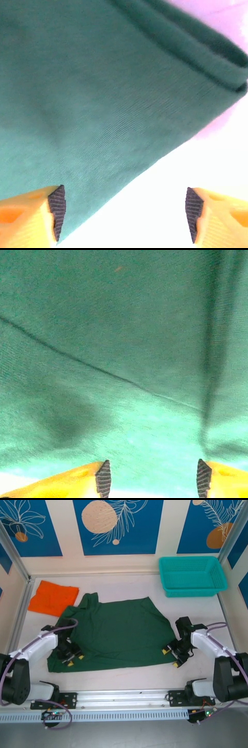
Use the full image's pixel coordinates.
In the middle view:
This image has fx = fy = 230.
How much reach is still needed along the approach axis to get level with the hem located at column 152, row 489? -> Roughly 1.2 inches.
